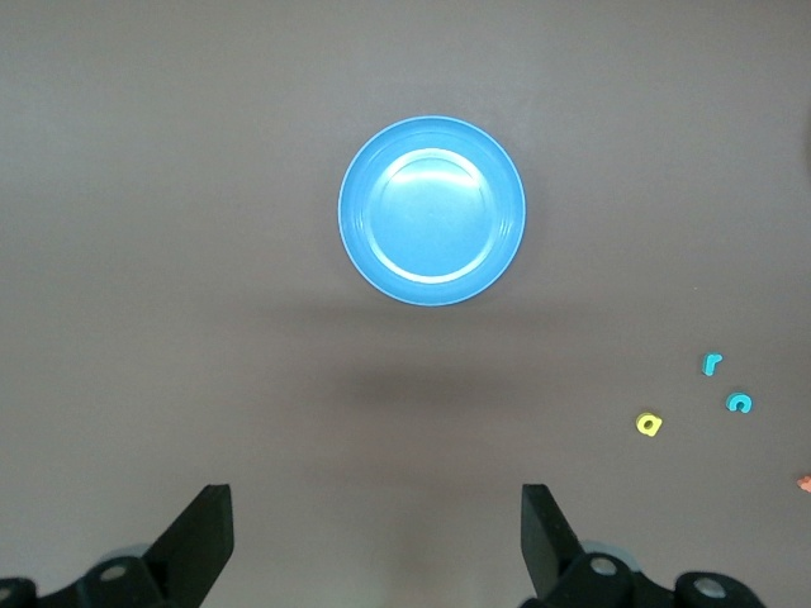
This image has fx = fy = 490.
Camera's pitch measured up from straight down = 12°
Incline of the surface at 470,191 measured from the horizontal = 2°
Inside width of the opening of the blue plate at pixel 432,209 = 18.7 cm
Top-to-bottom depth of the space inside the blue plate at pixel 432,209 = 1.7 cm
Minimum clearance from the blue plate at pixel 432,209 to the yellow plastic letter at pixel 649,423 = 24.0 cm
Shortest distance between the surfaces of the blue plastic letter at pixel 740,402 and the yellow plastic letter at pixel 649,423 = 7.3 cm
